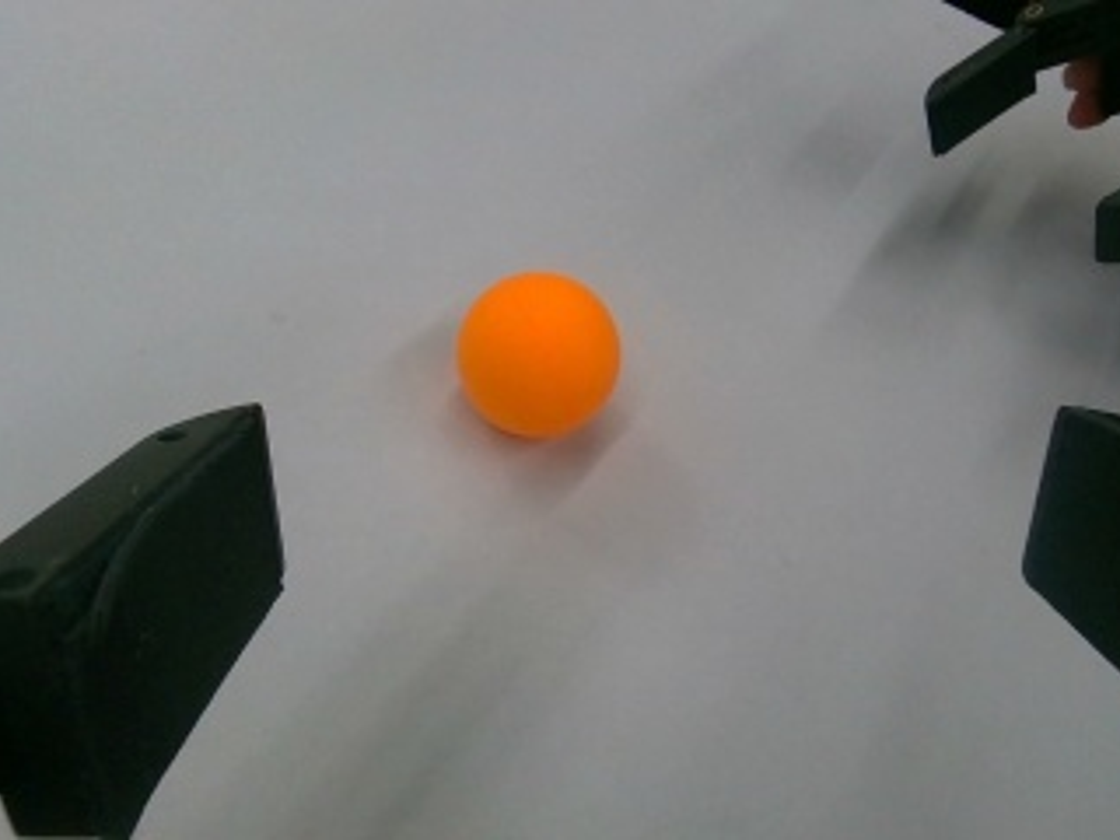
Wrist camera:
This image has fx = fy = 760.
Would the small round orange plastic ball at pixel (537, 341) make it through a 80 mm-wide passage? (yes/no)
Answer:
Yes.
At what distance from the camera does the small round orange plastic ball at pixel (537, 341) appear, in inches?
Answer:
Around 6.8 in.
